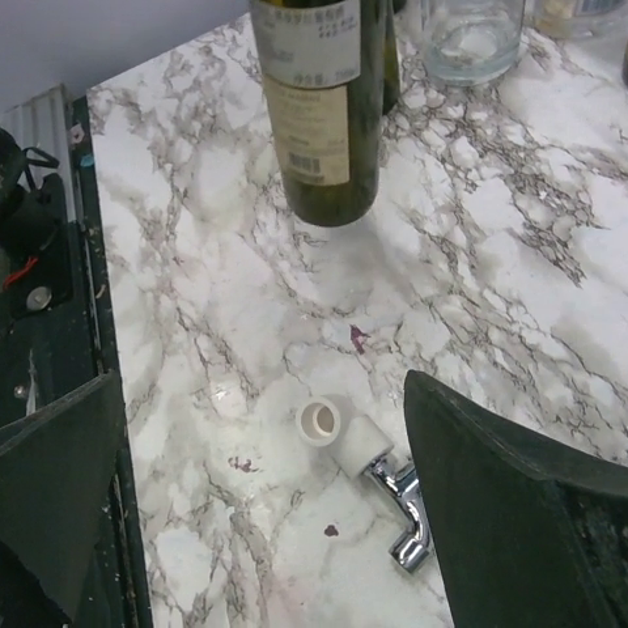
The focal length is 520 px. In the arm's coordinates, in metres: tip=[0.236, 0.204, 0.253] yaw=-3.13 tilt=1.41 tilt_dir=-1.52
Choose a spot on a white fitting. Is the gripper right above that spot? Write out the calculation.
White fitting: at (327, 421)
Where the gripper would land: (363, 521)
Gap right in the picture ≈ -0.013 m
Gap up in the picture ≈ 0.057 m
Picture right, in the arm's axes = (cos(yaw), sin(yaw)) = (cos(-3.13), sin(-3.13)) = (-1.000, -0.012)
Picture up, in the arm's axes = (-sin(yaw), cos(yaw)) = (0.012, -1.000)
Move = gap right × picture right + gap up × picture up = -0.013 × (-1.000, -0.012) + 0.057 × (0.012, -1.000) = (0.014, -0.057) m
New position = tip + move = (0.236, 0.204) + (0.014, -0.057) = (0.250, 0.147) m
Distance to move = √(0.014² + (-0.057)²) = 0.059 m
Lined up (within 0.02 m)? 0.059 ≥ 0.02, so no
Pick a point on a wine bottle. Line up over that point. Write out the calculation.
Wine bottle: at (319, 46)
Where the gripper would land: (363, 521)
Gap right in the picture ≈ 0.022 m (measured parallel to the ground, though from here the point appears left of the landing spot)
Gap up in the picture ≈ 0.196 m
Picture right, in the arm's axes = (cos(yaw), sin(yaw)) = (cos(-3.13), sin(-3.13)) = (-1.000, -0.012)
Picture up, in the arm's axes = (-sin(yaw), cos(yaw)) = (0.012, -1.000)
Move = gap right × picture right + gap up × picture up = 0.022 × (-1.000, -0.012) + 0.196 × (0.012, -1.000) = (-0.020, -0.196) m
New position = tip + move = (0.236, 0.204) + (-0.020, -0.196) = (0.216, 0.008) m
Distance to move = √((-0.020)² + (-0.196)²) = 0.197 m
Lined up already (within 0.02 m)? 0.197 ≥ 0.02, so no
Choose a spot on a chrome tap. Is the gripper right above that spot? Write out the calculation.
Chrome tap: at (412, 548)
Where the gripper would land: (363, 521)
Gap right in the picture ≈ 0.031 m
Gap up in the picture ≈ -0.021 m
Picture right, in the arm's axes = (cos(yaw), sin(yaw)) = (cos(-3.13), sin(-3.13)) = (-1.000, -0.012)
Picture up, in the arm's axes = (-sin(yaw), cos(yaw)) = (0.012, -1.000)
Move = gap right × picture right + gap up × picture up = 0.031 × (-1.000, -0.012) + (-0.021) × (0.012, -1.000) = (-0.031, 0.021) m
New position = tip + move = (0.236, 0.204) + (-0.031, 0.021) = (0.205, 0.225) m
Distance to move = √((-0.031)² + 0.021²) = 0.037 m
Lined up (within 0.02 m)? 0.037 ≥ 0.02, so no
